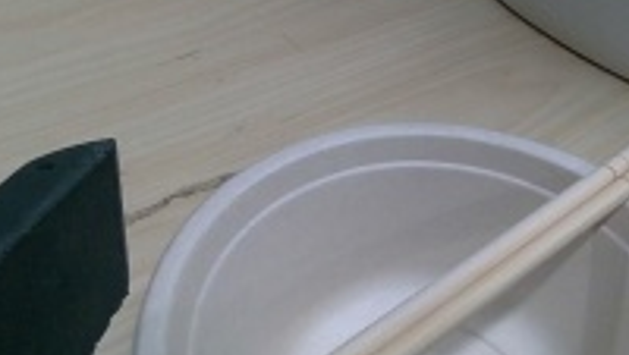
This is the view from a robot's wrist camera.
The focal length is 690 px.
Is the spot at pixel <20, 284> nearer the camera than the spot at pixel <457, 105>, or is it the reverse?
spot at pixel <20, 284>
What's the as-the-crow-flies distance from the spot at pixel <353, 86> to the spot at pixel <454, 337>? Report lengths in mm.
127
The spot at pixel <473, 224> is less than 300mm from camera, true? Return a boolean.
true
